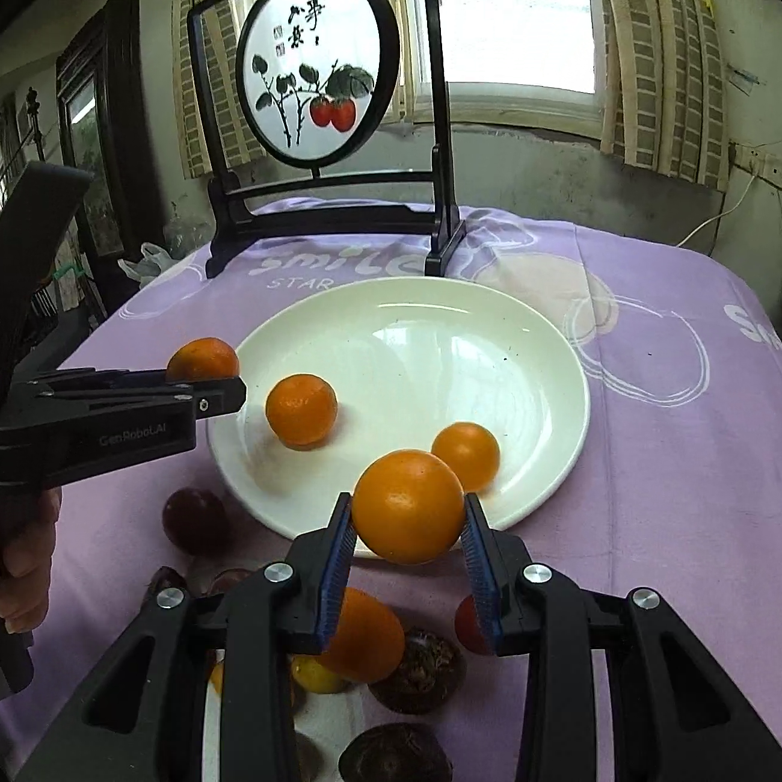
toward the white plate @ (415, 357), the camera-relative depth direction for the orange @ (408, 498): farther
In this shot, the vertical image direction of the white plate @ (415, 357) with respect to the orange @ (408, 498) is up.
